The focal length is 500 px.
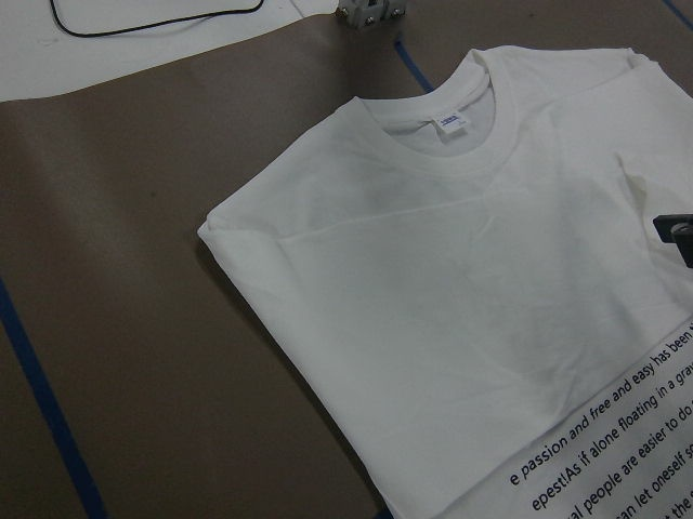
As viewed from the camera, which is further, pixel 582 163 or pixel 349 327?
pixel 582 163

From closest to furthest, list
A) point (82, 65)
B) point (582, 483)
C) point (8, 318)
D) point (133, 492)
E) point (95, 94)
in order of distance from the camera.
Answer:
point (133, 492), point (8, 318), point (582, 483), point (95, 94), point (82, 65)

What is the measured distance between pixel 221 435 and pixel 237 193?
0.600 feet

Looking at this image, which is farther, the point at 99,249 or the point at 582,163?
the point at 582,163

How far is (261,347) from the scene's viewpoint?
35.5 centimetres

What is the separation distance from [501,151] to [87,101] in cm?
36.4

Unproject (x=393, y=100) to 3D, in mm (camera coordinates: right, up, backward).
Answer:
(44, 154, -477)

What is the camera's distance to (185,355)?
343mm

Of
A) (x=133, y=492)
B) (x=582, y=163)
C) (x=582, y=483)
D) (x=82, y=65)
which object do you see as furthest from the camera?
(x=82, y=65)

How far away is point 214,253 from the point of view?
0.374 m

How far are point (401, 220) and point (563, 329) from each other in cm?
15.8

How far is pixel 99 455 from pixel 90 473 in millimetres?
10

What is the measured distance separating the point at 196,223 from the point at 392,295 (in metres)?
0.160

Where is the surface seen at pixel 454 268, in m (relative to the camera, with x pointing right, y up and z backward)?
(0.087, -0.005, -0.411)

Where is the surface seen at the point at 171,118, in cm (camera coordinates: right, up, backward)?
(-14.6, 12.0, -41.8)

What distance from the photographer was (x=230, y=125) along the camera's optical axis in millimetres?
427

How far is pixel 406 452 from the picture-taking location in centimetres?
34.1

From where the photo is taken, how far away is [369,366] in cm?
36.3

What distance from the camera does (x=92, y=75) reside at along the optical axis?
54.4 cm

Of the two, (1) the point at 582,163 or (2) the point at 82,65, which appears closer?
(1) the point at 582,163

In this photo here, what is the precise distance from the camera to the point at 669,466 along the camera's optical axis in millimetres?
378

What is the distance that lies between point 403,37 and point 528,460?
408mm

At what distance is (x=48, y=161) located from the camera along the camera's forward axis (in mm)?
379
